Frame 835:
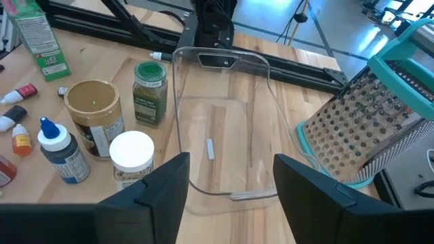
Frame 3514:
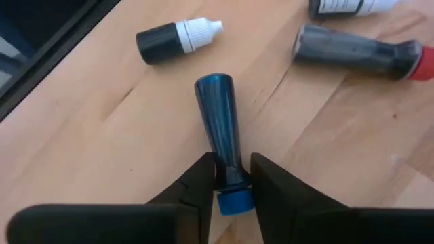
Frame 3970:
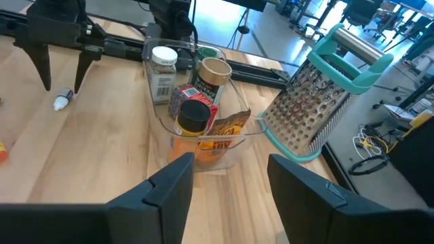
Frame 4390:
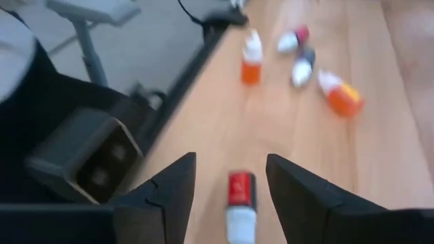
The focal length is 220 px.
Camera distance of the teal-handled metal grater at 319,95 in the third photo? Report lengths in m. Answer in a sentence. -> The distance between the lens and the teal-handled metal grater at 319,95 in the third photo is 0.403 m.
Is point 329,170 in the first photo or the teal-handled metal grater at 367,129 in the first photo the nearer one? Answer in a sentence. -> Between point 329,170 in the first photo and the teal-handled metal grater at 367,129 in the first photo, the one that comes first in depth is the teal-handled metal grater at 367,129 in the first photo.
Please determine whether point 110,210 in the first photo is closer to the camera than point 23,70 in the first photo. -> yes
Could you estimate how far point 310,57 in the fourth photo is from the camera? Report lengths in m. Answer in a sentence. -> From where the picture was taken, point 310,57 in the fourth photo is about 0.220 m away.
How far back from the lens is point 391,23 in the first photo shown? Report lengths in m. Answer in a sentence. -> Relative to the camera, point 391,23 in the first photo shown sits at a depth of 3.715 m.
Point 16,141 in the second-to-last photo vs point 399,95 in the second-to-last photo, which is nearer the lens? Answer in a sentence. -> Looking at point 16,141 in the second-to-last photo and point 399,95 in the second-to-last photo, the camera sits closer to point 16,141 in the second-to-last photo.
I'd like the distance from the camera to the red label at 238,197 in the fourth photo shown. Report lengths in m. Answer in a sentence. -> The scene depth at the red label at 238,197 in the fourth photo shown is 0.130 m.
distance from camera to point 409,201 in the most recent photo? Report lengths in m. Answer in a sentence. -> From the look of it, point 409,201 in the most recent photo is 0.140 m from the camera.
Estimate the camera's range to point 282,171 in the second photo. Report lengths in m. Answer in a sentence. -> The depth of point 282,171 in the second photo is 0.083 m.
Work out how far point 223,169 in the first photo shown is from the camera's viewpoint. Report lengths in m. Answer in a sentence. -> The z-distance from the camera to point 223,169 in the first photo shown is 0.360 m.
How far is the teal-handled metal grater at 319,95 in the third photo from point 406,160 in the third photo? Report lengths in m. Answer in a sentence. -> The 3D distance between the teal-handled metal grater at 319,95 in the third photo and point 406,160 in the third photo comes to 2.229 m.
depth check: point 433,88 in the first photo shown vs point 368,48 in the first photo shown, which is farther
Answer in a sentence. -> Of point 433,88 in the first photo shown and point 368,48 in the first photo shown, the more distant from the viewpoint is point 368,48 in the first photo shown.
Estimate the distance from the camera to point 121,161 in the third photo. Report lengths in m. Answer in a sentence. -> The scene depth at point 121,161 in the third photo is 0.343 m.
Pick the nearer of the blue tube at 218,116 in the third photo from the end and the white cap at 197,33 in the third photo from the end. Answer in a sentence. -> Comparing the blue tube at 218,116 in the third photo from the end with the white cap at 197,33 in the third photo from the end, the nearer to the camera is the blue tube.
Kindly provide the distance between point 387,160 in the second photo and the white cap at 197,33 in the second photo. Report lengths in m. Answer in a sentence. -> The segment joining point 387,160 in the second photo and the white cap at 197,33 in the second photo has a length of 0.118 m.
